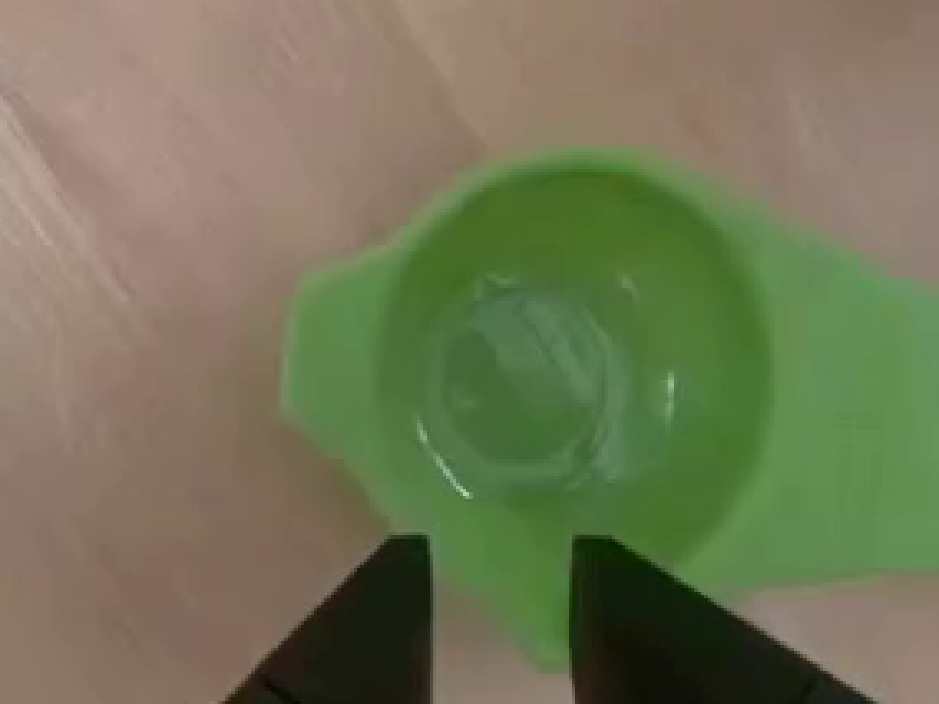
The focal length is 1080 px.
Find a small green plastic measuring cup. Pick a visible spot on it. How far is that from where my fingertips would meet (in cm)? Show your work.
Where the fingertips would meet: pixel (518, 603), depth ≈ 10.9 cm
Small green plastic measuring cup: pixel (679, 424), depth ≈ 12.8 cm
Forward = object depth - fingertip depth = 12.8 - 10.9 = 1.9 cm
Right of the fingertips ≈ 2.1 cm
Down from the fingertips ≈ -1.8 cm
Distance = √(forward² + right² + down²) = √(1.9² + 2.1² + (-1.8)²) = 3.4 cm
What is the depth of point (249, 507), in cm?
13.5
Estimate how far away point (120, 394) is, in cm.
13.2
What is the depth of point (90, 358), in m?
0.13
